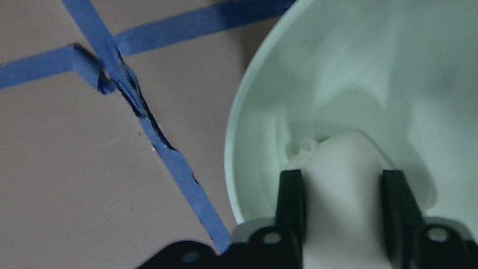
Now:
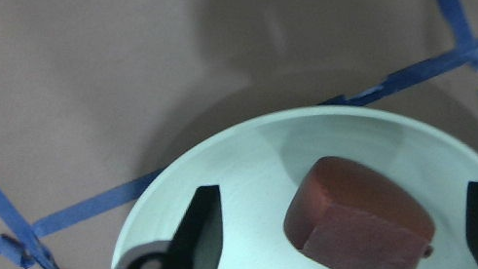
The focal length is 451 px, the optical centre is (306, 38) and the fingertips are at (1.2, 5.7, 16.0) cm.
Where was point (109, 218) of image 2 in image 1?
[225, 43]
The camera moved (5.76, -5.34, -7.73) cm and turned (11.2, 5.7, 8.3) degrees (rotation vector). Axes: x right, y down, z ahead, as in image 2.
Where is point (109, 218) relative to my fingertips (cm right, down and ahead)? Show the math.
Match in image 1: (225, 43)
Lens distortion: small
Without the rotation = (225, 43) rotated by (-11.2, -5.7, -8.3) degrees = (183, 149)
Shift in x = 183 − 109 = 74 px
Pixels from centre = 183 − 306 = -123 px
Depth = (focal length × move right − pixels from centre × move ahead) ÷ shift = (451 × 5.76 − (-123) × (-7.73)) ÷ 74 = (2597.76 − 950.79) ÷ 74 = 1646.97 ÷ 74 = 22.3 cm
Right of the camera = (x − centre x) × depth ÷ focal length = (109 − 306) × 22.3 ÷ 451 = -9.7 cm
Down from the camera = (y − centre y) × depth ÷ focal length = (218 − 38) × 22.3 ÷ 451 = 8.9 cm
Offset = (right, down, depth) − fingertips = (-9.7, 8.9, 22.3) − (1.2, 5.7, 16.0) = (-10.9, 3.2, 6.3) cm
Between the fingers? no
